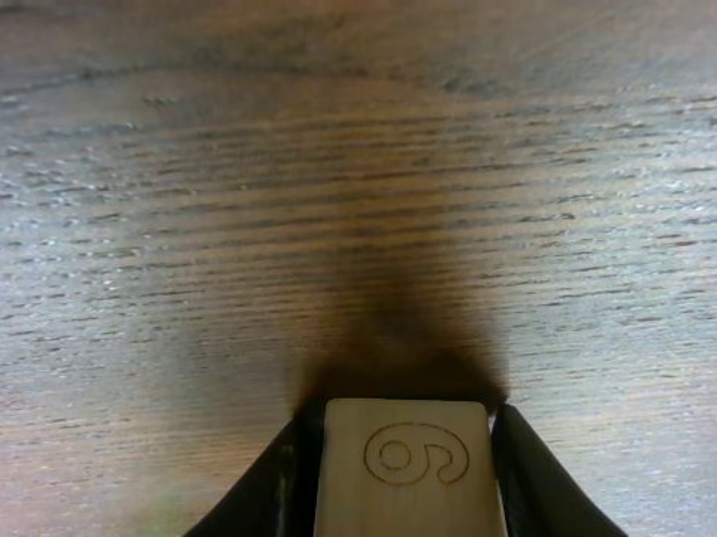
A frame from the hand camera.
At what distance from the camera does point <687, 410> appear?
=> 3.8 inches
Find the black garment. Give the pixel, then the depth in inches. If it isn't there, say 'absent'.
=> absent
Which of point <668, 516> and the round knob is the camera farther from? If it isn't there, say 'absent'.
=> absent
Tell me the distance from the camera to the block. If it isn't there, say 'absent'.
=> 3.1 inches
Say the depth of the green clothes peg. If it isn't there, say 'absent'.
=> absent
